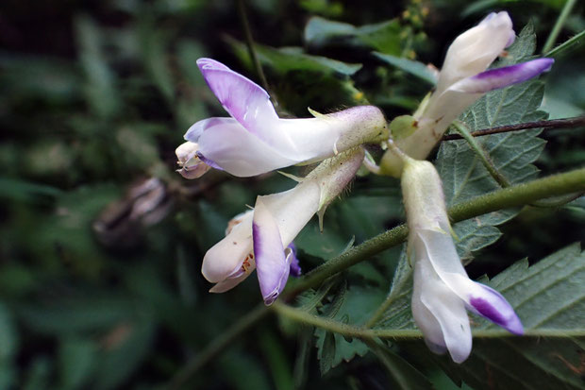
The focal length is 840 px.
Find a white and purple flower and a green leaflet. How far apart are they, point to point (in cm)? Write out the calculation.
White and purple flower: pixel (268, 130), depth ≈ 6.9 cm
Green leaflet: pixel (496, 147), depth ≈ 8.7 cm
Offset in the image plane ≈ 2.3 cm
Depth offset = 8.7 - 6.9 = 1.8 cm
Total distance = sqrt(offset in the image plane^2 + depth offset^2) = sqrt(2.3^2 + 1.8^2) = 2.9 cm
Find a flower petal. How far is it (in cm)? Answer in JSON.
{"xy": [440, 313], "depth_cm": 6.7}
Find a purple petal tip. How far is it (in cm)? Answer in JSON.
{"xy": [503, 76], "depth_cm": 6.8}
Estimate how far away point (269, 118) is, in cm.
7.0
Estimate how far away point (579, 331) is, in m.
0.073
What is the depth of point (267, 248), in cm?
6.7
